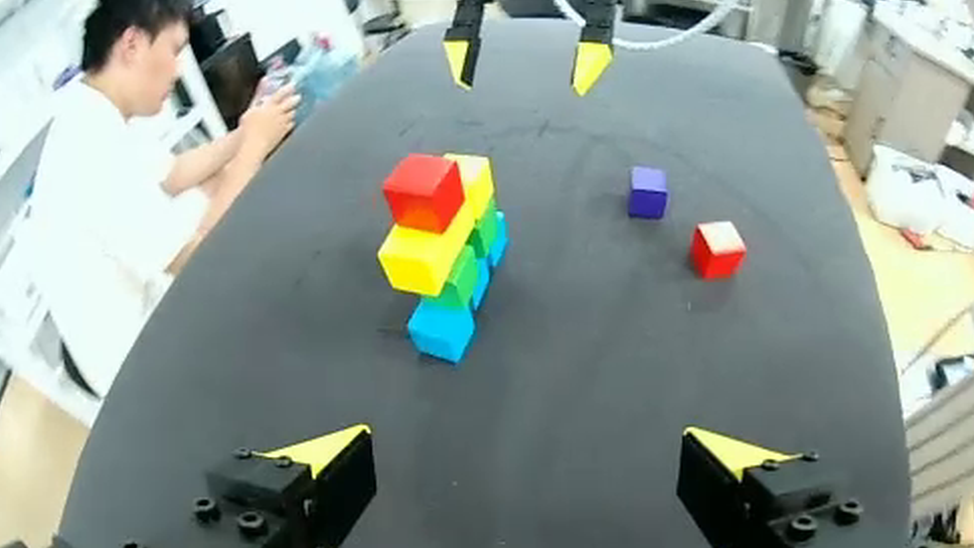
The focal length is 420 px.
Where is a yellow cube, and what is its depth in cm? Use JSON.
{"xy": [417, 258], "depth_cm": 21.4}
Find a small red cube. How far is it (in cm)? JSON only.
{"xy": [717, 250], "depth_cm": 28.0}
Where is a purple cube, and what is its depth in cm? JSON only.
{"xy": [646, 204], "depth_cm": 33.2}
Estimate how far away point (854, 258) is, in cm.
30.1
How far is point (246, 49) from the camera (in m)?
1.327
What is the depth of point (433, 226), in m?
0.216
